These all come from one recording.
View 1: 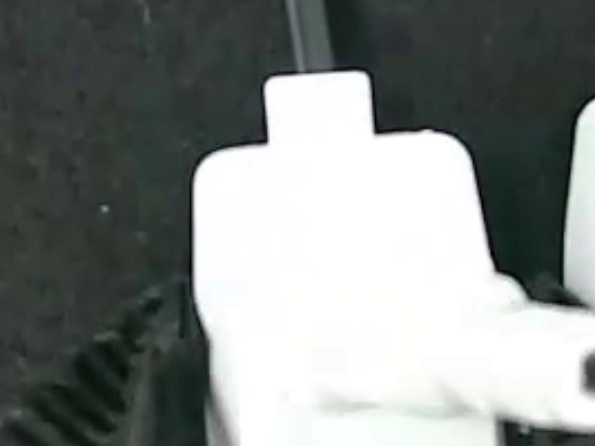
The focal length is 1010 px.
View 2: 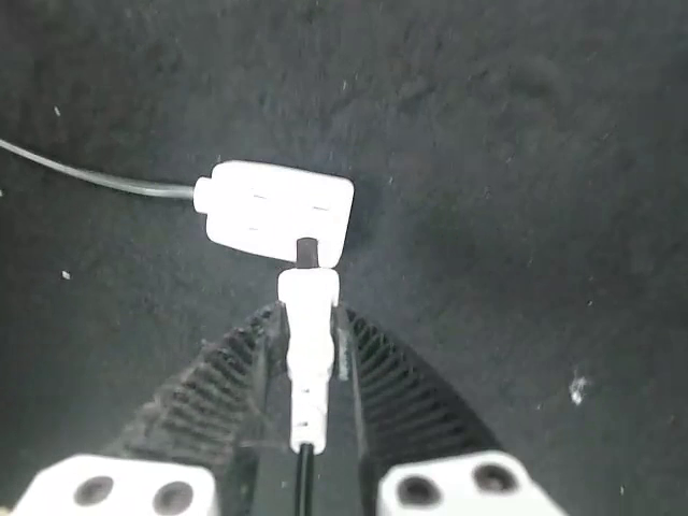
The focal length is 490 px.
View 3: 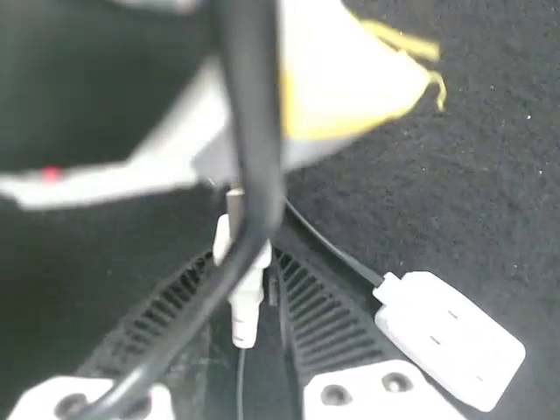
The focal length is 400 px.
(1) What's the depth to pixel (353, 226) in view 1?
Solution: From the lens, pixel (353, 226) in view 1 is about 10.1 cm away.
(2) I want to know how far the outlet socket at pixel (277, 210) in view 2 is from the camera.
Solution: The distance from the camera to the outlet socket at pixel (277, 210) in view 2 is 17.0 cm.
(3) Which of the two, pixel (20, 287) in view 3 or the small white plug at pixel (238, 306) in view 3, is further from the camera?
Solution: Comparing how far pixel (20, 287) in view 3 and the small white plug at pixel (238, 306) in view 3 are from the camera, the farther is pixel (20, 287) in view 3.
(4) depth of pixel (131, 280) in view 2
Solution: Pixel (131, 280) in view 2 sits 19.6 cm from the camera.
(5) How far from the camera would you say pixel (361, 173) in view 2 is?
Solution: Relative to the camera, pixel (361, 173) in view 2 sits at a depth of 18.5 cm.
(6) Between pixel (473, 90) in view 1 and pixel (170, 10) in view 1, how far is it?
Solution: Measured in 3D, the distance from pixel (170, 10) in view 1 to pixel (473, 90) in view 1 is 3.7 cm.
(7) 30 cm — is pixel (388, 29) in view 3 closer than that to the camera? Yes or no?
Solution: Yes
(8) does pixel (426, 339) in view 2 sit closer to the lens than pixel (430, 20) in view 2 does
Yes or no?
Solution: No
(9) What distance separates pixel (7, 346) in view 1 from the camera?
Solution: The scene depth at pixel (7, 346) in view 1 is 11.8 cm.
